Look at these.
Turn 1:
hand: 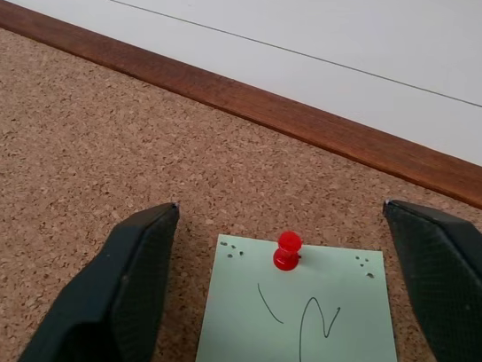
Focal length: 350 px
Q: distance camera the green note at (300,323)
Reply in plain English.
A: The distance between the lens and the green note at (300,323) is 9.2 cm.
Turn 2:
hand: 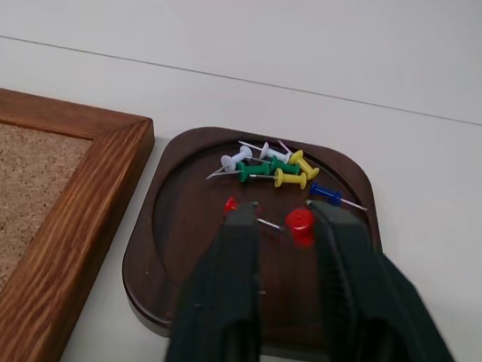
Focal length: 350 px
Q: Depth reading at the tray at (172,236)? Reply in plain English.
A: The depth of the tray at (172,236) is 12.5 cm.
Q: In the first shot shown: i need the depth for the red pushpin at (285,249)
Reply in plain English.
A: The camera's distance to the red pushpin at (285,249) comes out to 9.4 cm.
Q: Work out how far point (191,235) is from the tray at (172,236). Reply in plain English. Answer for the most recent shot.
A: Going straight from point (191,235) to the tray at (172,236) covers 0.7 cm.
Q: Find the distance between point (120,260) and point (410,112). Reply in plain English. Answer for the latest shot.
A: The distance of point (120,260) from point (410,112) is about 18.9 cm.
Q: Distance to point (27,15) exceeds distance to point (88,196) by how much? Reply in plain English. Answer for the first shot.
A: The depth gap between point (88,196) and the farther point (27,15) is 6.6 cm.
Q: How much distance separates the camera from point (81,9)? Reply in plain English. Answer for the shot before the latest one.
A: Measured from the camera, point (81,9) is 21.1 cm away.
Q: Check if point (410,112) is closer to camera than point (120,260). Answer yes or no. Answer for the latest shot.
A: no
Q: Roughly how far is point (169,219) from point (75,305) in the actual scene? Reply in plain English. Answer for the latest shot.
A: Measured point to point, point (169,219) and point (75,305) are 4.1 cm apart.
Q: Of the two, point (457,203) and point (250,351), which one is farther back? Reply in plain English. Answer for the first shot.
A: Looking at point (457,203) and point (250,351), the one further back is point (457,203).
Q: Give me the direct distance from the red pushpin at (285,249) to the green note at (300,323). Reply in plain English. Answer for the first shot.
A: The Euclidean distance from the red pushpin at (285,249) to the green note at (300,323) measures 2.0 cm.
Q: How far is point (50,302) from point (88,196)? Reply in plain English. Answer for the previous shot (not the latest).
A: Point (50,302) and point (88,196) sit about 3.5 cm from each other.
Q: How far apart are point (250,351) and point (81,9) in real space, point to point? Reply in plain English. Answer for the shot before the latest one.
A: From point (250,351) to point (81,9) it is 21.6 cm.
